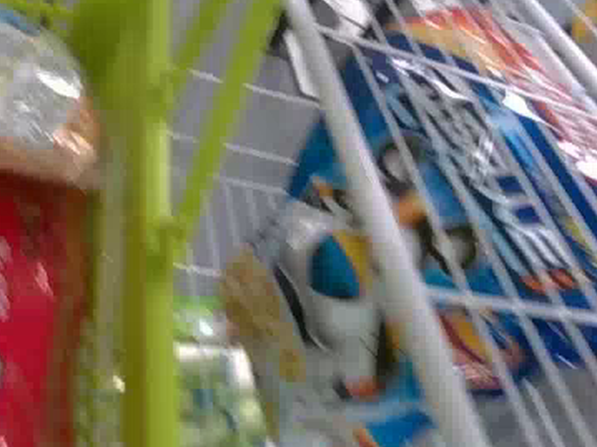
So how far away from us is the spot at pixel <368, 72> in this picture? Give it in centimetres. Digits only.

44.8

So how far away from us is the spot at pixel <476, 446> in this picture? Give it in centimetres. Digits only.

19.7

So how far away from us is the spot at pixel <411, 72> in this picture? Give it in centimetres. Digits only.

45.2

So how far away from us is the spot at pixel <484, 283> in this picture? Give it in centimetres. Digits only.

39.2

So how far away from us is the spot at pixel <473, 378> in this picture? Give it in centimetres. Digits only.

39.0

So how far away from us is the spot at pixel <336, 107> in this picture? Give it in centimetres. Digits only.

28.0

